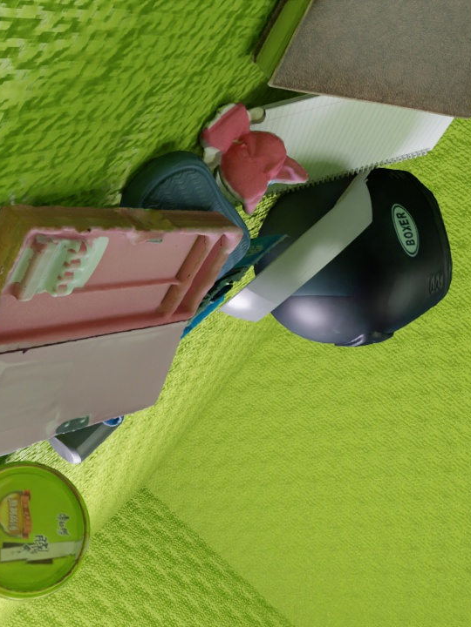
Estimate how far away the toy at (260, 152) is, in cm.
64.8
